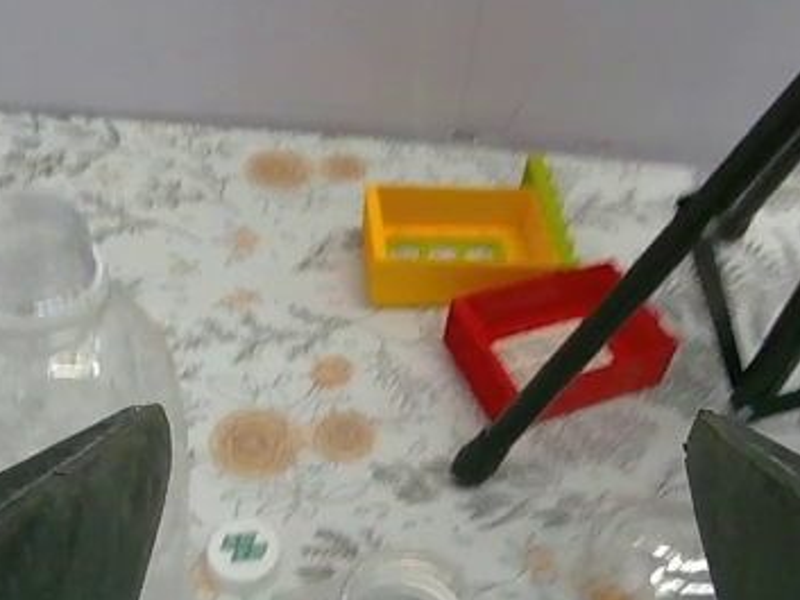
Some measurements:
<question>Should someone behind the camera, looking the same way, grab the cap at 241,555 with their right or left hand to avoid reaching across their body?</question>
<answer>Left</answer>
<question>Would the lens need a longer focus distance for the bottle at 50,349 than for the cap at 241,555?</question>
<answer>No</answer>
